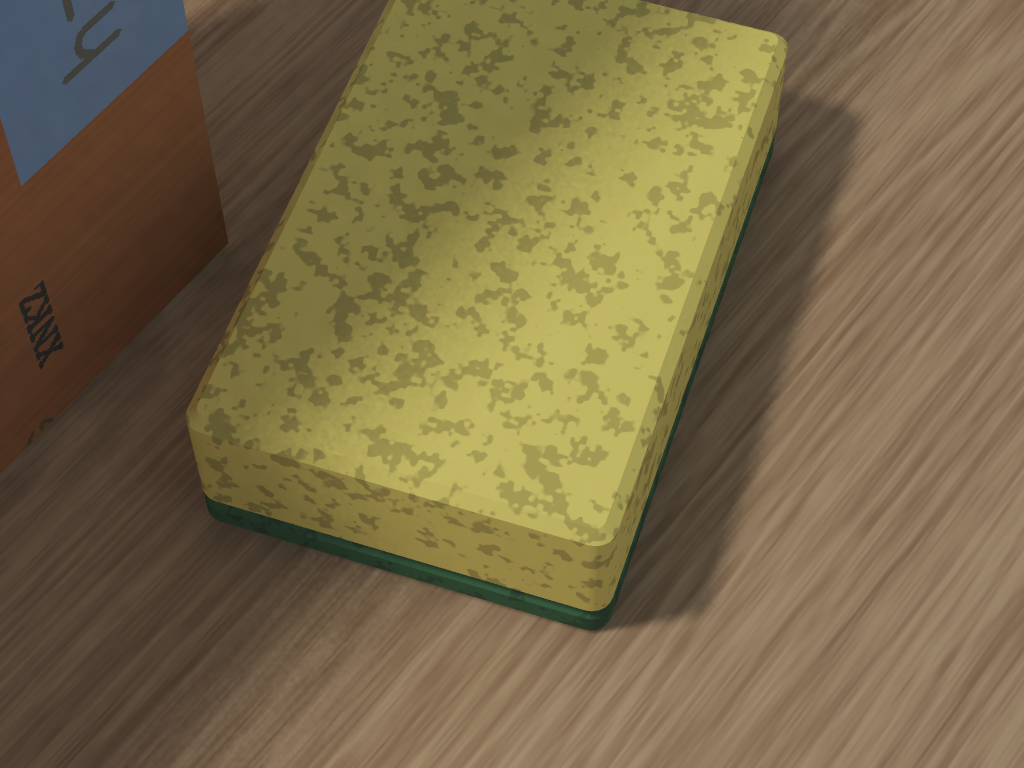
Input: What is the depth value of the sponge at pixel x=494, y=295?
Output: 37.0 centimeters
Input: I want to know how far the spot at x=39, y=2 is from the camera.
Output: 32.8 centimeters
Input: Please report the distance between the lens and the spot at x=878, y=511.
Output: 38.4 centimeters
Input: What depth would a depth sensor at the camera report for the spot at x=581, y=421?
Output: 35.7 centimeters
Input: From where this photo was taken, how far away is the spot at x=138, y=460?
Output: 39.1 centimeters
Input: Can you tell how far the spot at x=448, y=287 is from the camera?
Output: 37.1 centimeters
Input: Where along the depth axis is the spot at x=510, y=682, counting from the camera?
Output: 36.7 centimeters
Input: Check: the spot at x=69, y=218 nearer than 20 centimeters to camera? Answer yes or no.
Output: no
